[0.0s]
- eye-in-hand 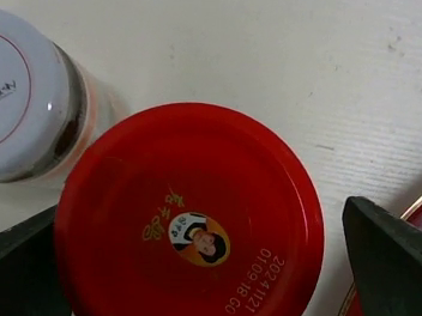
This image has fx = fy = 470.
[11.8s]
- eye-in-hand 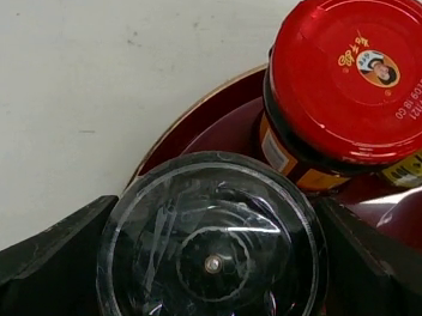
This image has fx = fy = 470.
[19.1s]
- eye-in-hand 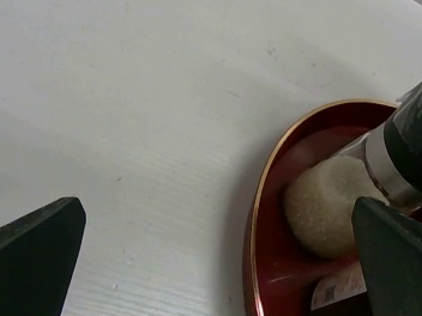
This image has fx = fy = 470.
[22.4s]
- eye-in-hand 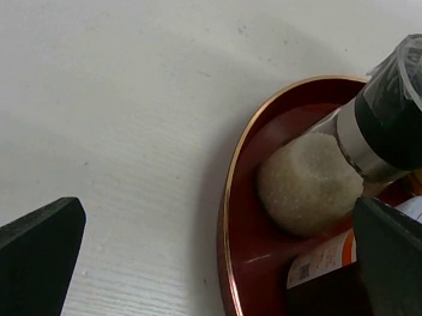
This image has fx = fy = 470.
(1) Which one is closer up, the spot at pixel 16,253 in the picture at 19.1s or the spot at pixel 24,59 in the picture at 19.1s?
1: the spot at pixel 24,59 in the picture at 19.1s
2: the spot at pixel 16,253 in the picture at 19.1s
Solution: 2
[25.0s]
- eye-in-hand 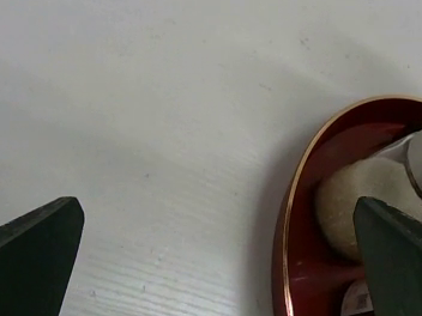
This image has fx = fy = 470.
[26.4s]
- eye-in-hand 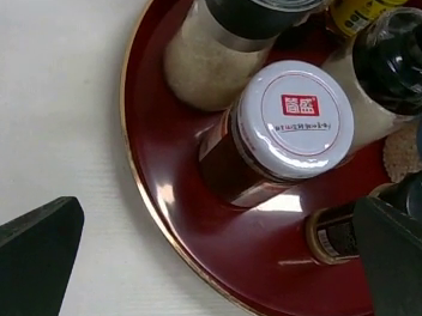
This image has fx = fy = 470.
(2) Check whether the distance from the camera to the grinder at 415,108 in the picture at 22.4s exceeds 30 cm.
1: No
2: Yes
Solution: 1
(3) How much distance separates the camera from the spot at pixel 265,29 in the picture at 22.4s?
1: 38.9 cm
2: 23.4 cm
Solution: 1
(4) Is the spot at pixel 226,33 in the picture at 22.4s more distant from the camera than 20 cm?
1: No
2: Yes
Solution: 2
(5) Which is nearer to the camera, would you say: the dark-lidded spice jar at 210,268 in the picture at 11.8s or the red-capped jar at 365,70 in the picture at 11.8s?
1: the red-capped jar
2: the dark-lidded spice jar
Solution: 2
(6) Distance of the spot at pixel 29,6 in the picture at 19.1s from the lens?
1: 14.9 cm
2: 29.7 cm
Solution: 2
